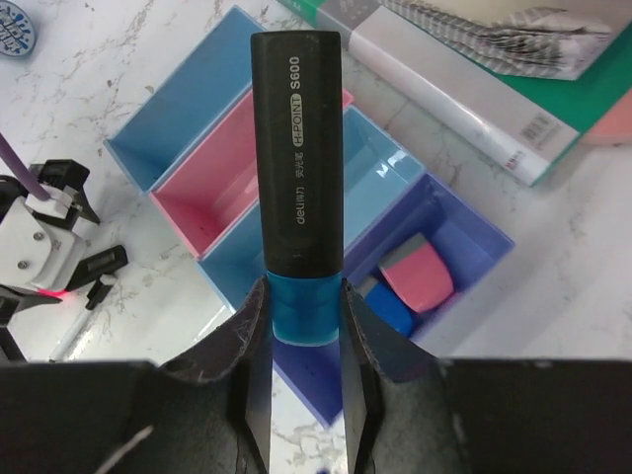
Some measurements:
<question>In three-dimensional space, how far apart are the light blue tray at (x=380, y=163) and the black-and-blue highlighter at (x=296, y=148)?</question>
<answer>roughly 24.2 cm</answer>
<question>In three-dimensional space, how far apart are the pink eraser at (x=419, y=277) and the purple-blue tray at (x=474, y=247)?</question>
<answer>roughly 5.4 cm</answer>
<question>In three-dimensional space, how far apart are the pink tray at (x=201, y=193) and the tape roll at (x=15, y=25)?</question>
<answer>roughly 36.7 cm</answer>
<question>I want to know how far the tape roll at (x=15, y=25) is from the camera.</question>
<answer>47.4 cm, roughly.</answer>
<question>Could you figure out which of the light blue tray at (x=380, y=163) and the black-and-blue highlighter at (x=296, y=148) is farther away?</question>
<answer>The light blue tray is deeper.</answer>
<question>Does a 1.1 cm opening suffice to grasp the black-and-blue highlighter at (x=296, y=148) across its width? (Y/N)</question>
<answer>N</answer>
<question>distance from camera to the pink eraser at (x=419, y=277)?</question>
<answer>I'd estimate 29.1 cm.</answer>
